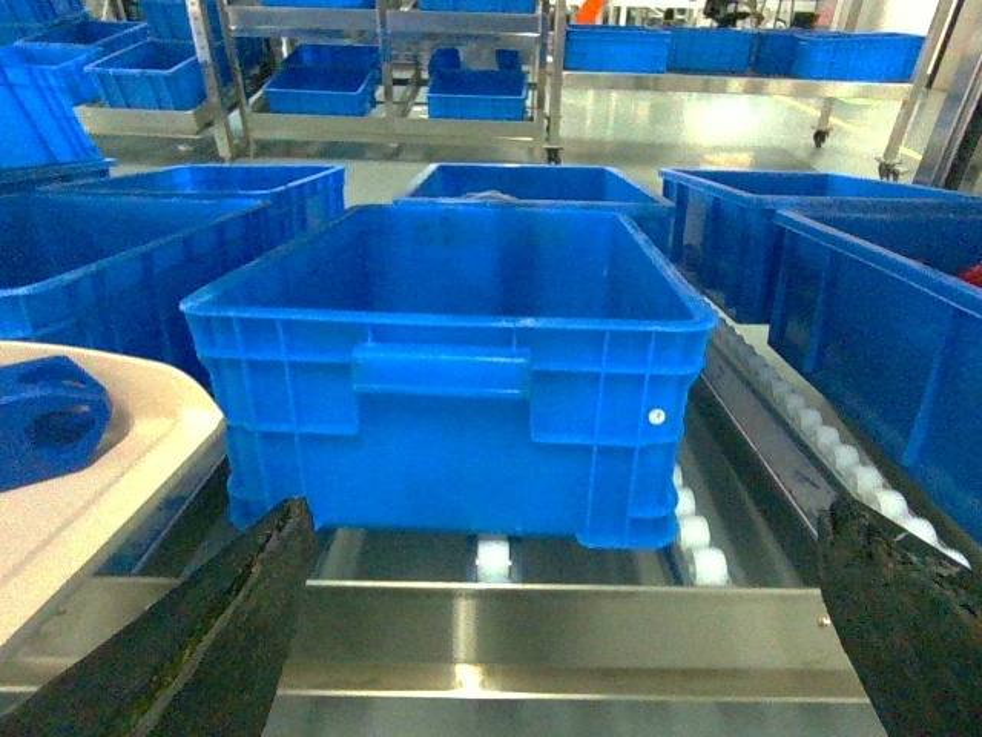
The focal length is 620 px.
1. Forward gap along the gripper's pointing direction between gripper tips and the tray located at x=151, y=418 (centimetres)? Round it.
Approximately 19 cm.
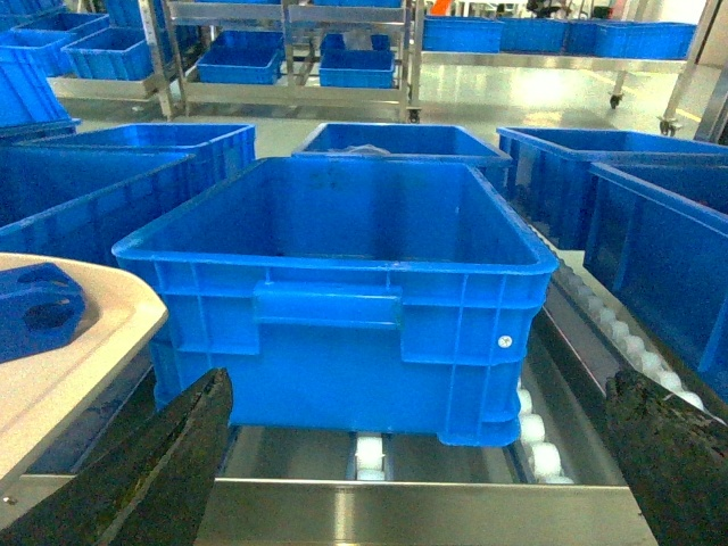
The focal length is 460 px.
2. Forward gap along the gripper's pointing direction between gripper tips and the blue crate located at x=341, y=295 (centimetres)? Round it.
Approximately 18 cm.
